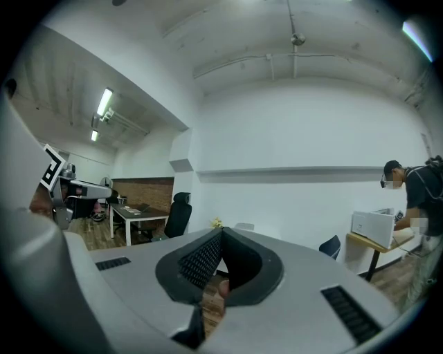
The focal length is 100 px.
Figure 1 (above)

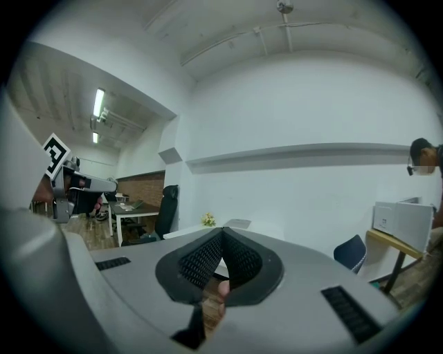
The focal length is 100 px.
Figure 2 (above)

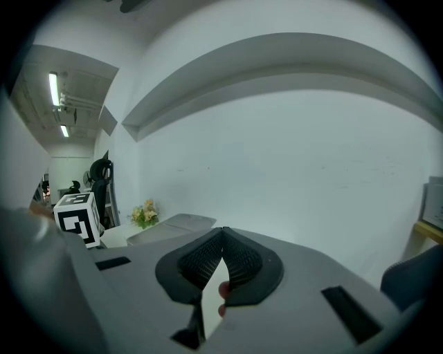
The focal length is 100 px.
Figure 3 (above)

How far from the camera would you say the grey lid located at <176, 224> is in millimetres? 331 mm
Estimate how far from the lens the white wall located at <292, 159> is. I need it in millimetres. 309 mm
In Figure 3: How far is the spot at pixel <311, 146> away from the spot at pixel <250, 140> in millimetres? 216 mm
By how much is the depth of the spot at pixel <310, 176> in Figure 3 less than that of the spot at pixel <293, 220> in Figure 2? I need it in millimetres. 485 mm
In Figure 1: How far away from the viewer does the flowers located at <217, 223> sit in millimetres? 1167 mm
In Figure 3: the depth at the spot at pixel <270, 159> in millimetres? 339 mm
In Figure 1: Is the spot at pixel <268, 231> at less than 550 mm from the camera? no
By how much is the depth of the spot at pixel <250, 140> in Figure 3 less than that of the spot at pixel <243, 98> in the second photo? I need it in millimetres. 638 mm
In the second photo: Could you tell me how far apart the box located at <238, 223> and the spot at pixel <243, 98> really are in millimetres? 1291 mm
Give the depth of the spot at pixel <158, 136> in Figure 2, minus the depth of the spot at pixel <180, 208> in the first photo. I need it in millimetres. 620 mm
